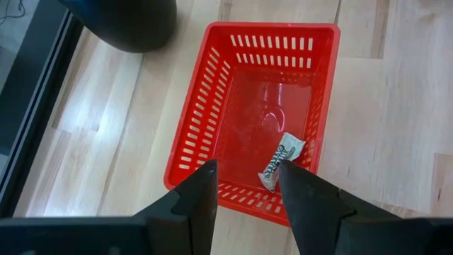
Along the hand's own axes, what displacement gets it to the red basket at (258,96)?
a) 2.0 centimeters right, 0.7 centimeters up, 13.7 centimeters forward b) 2.0 centimeters left, 0.7 centimeters up, 13.7 centimeters forward
-> a
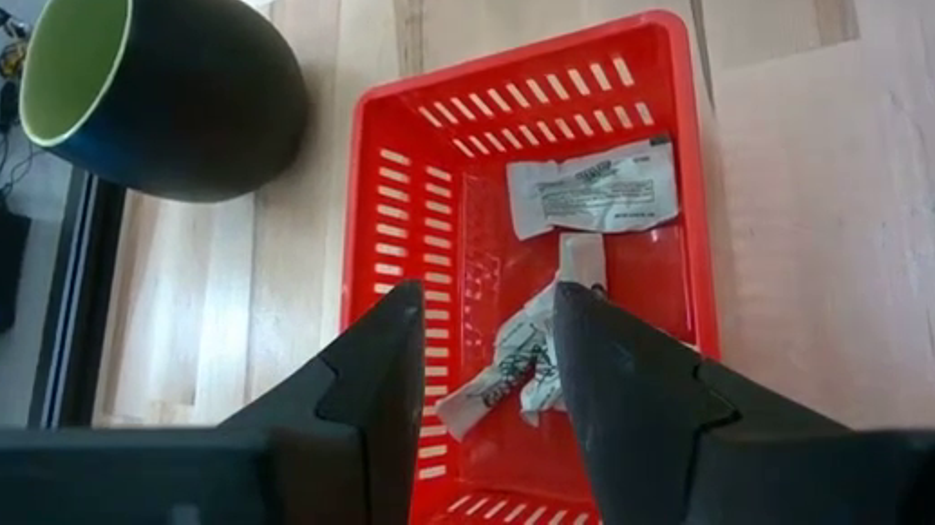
Along the hand's own axes, what displacement gets it to the cup?
a) 11.8 centimeters right, 1.7 centimeters up, 13.4 centimeters forward b) 11.8 centimeters left, 1.7 centimeters up, 13.4 centimeters forward
-> b
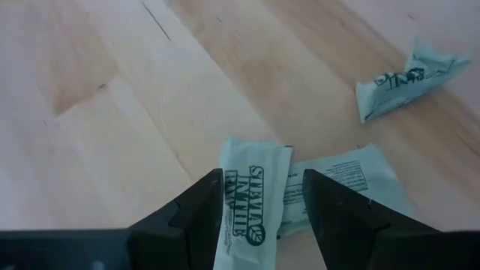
Along the hand's own axes, what displacement gets it to the stray packet at (253,161) in cm?
-> 0.5 centimeters left, 0.7 centimeters up, 0.4 centimeters forward
